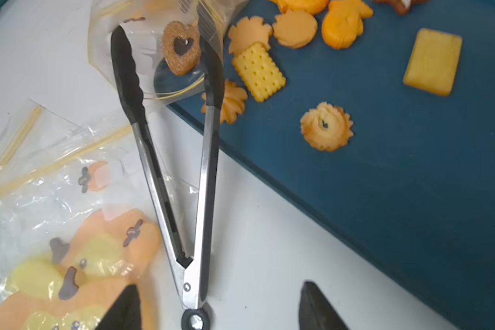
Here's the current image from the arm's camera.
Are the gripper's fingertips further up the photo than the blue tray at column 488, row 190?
No.
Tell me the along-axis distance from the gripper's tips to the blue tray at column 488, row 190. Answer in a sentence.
It's 13cm.
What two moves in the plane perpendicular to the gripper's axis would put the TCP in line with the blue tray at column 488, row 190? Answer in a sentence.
It's 21cm to the right and 6cm down in the gripper's frame.
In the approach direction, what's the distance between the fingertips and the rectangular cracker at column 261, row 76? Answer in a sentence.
That'd be 22cm.
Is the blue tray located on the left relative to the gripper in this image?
No
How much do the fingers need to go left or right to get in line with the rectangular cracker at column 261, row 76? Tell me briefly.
Estimate: 4cm to the right.
